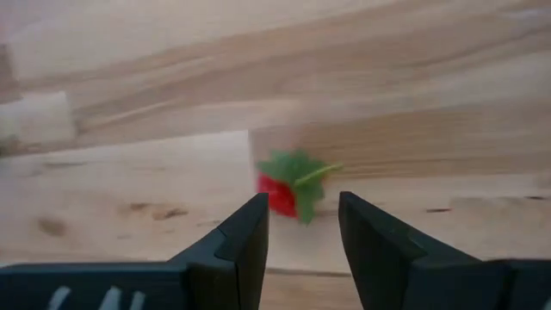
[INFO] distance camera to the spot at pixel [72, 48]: 19 cm
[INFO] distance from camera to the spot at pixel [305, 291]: 18 cm
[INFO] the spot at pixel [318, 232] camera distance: 16 cm
